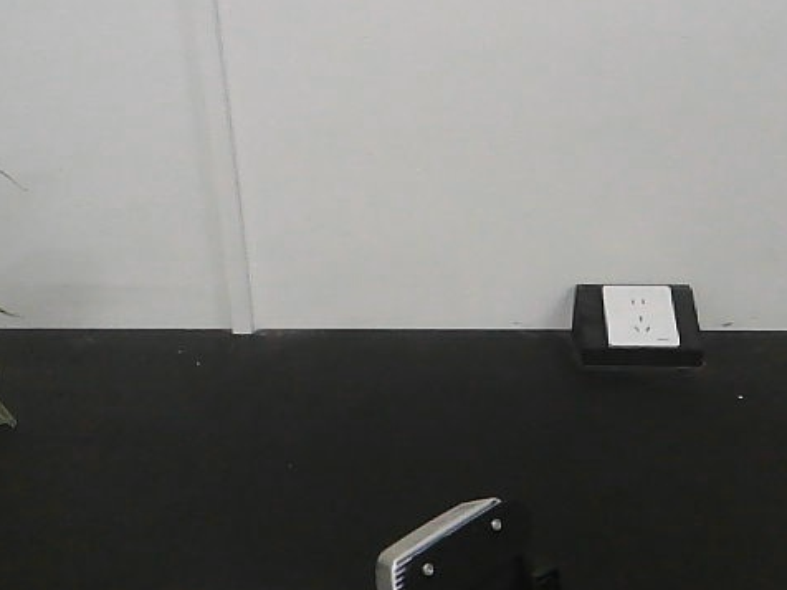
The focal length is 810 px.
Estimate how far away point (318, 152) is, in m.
0.981
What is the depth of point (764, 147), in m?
0.980
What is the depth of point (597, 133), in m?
0.967
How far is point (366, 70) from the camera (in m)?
0.939
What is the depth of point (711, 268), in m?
1.043
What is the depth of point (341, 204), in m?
1.008
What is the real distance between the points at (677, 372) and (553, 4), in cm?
45.7
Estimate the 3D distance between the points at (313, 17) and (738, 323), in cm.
66.2
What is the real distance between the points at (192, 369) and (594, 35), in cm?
62.2
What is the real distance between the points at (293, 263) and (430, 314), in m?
0.190
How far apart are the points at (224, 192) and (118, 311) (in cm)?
24.2
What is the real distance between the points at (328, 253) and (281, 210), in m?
0.080
